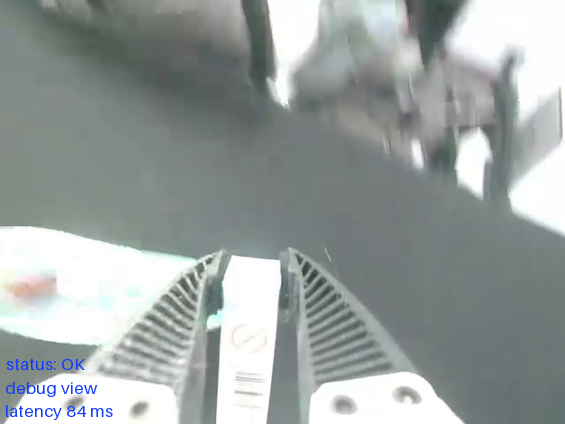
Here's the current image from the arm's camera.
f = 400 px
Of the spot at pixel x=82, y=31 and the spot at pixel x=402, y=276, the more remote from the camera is the spot at pixel x=82, y=31.
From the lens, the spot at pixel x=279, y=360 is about 37 centimeters away.
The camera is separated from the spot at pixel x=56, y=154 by 46 centimeters.
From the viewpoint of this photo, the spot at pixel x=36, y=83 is 51 centimeters away.
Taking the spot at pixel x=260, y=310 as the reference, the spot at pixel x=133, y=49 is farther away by 43 centimeters.
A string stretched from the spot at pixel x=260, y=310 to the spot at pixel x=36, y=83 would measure 52 centimeters.
